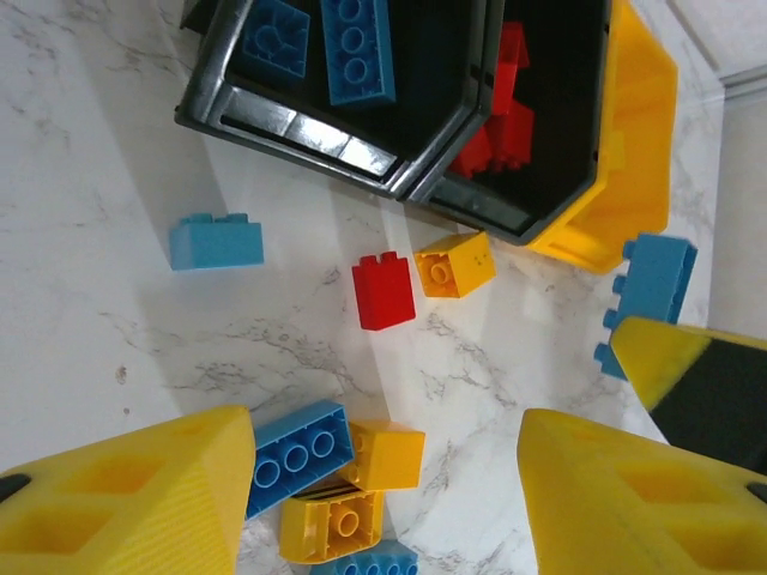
In the camera image, which side of the gripper is the blue brick @ (217, 240) on: left or right? -> Left
Looking at the picture, are the fingertips to the right or to the left of the yellow brick @ (456, 265)? -> Left
In the wrist camera image, does the blue brick @ (217, 240) need to be moved right or left to be at the red brick @ (384, 291)? -> Right
In this wrist-camera image, is the yellow brick @ (456, 265) farther from the camera than the blue brick @ (217, 240) or closer to it? -> Farther
fingertips past the red brick @ (384, 291) after moving the gripper 10 inches forward? (yes/no) -> Yes
